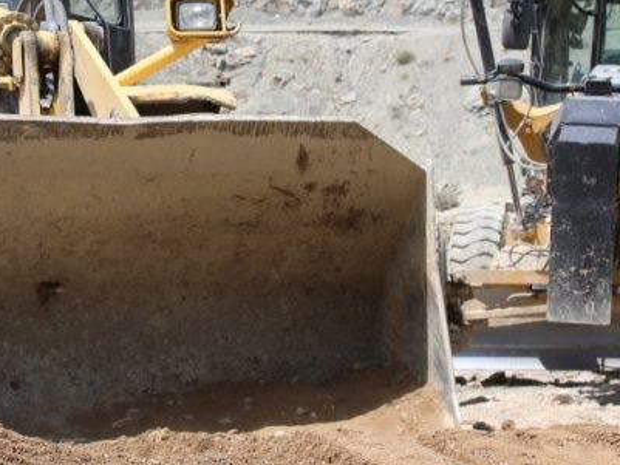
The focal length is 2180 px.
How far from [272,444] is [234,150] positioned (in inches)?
54.9

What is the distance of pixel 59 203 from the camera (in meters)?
9.06

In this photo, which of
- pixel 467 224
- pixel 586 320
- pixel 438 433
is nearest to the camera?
pixel 438 433

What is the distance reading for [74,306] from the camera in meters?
9.40

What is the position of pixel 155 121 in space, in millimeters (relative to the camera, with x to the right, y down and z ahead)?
(-630, -453, 8873)

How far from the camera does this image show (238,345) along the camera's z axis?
9651 millimetres

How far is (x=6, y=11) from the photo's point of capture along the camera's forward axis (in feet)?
32.2

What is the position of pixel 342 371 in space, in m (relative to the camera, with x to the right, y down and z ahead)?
(0.14, 0.61, 9.69)

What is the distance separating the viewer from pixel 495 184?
34.9m

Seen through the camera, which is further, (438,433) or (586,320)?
(586,320)

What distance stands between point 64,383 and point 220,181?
3.57ft

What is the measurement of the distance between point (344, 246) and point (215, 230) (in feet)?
1.92

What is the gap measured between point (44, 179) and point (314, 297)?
1.44 meters

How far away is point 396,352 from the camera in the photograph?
9.55m

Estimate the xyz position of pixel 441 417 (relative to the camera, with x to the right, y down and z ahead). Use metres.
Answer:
(0.53, 0.75, 8.95)

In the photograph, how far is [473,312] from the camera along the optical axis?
12.5m

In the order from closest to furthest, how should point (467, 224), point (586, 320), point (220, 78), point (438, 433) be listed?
point (438, 433) < point (586, 320) < point (467, 224) < point (220, 78)

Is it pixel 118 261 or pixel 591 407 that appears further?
pixel 591 407

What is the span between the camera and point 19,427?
9.05m

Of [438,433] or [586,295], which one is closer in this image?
[438,433]

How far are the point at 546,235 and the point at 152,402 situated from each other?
15.3 ft

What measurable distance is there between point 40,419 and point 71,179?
1017 millimetres

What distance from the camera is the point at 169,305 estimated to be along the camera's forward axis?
954 cm
